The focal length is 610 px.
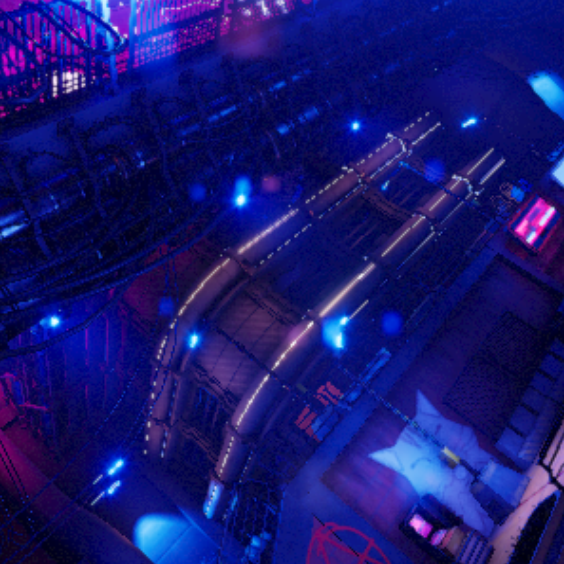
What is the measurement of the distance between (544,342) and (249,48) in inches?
541

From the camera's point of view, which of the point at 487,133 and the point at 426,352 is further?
the point at 487,133

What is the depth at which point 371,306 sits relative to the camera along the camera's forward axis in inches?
1086

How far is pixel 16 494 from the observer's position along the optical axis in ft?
93.2

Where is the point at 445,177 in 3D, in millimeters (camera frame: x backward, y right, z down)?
(-35894, 9749, -6309)

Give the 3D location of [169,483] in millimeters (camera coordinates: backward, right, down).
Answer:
(-33957, -6115, 10915)

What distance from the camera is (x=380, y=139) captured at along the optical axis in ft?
122

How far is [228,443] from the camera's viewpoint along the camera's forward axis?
2721 cm

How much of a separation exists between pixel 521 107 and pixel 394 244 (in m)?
13.7

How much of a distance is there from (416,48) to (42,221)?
52.3ft

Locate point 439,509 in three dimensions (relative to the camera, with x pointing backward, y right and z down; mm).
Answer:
(-15380, 3908, 5586)

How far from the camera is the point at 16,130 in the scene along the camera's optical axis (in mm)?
11579

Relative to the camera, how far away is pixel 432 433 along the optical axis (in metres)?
17.5

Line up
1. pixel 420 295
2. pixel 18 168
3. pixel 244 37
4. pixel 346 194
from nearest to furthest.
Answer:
pixel 18 168 < pixel 244 37 < pixel 420 295 < pixel 346 194

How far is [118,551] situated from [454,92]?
103ft

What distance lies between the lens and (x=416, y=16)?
71.7 feet

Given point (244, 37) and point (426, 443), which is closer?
point (244, 37)

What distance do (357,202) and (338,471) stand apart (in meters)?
19.3

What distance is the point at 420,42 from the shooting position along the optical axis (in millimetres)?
22397

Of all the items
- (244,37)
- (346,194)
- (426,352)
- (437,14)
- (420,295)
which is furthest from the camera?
(346,194)

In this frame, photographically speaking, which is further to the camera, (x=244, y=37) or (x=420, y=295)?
(x=420, y=295)

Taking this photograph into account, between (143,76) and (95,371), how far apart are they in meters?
22.5

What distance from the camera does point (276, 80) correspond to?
1689 centimetres
